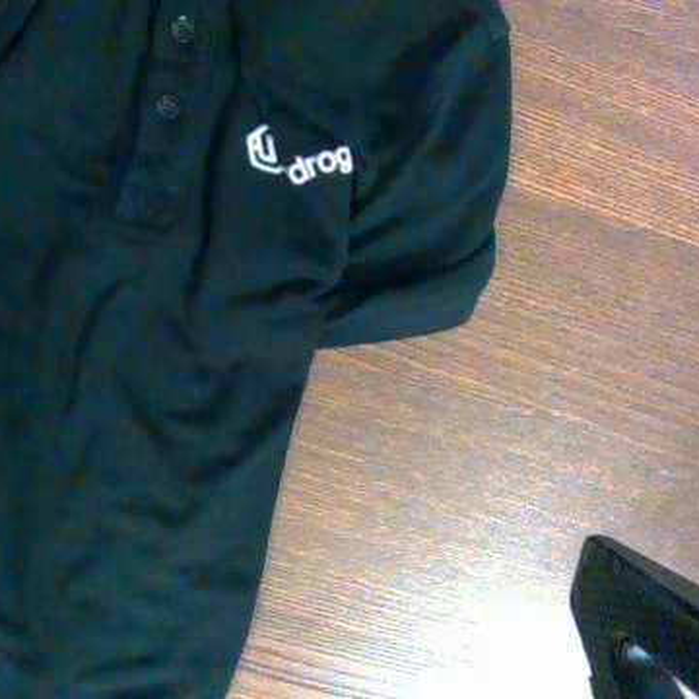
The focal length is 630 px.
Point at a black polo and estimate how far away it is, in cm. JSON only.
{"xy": [136, 195], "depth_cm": 27.9}
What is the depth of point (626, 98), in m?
0.31
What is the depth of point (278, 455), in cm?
30.2
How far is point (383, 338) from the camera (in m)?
0.30
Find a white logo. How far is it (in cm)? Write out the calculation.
Location: (334, 162)
Opposite edges: (247, 146), (348, 173)
Size in pixels = sqrt((348 - 247)^2 + (173 - 146)^2) = 105 px
True size: about 4.7 cm
Distance = focal length * true size / size in pixels = 630 * 4.7 / 105 = 28.2 cm
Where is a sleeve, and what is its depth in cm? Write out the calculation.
Location: (408, 290)
Opposite edges: (366, 164), (500, 197)
Size in pixels = sqrt((500 - 366)^2 + (197 - 164)^2) = 138 px
True size: about 6.5 cm
Distance = focal length * true size / size in pixels = 630 * 6.5 / 138 = 29.7 cm
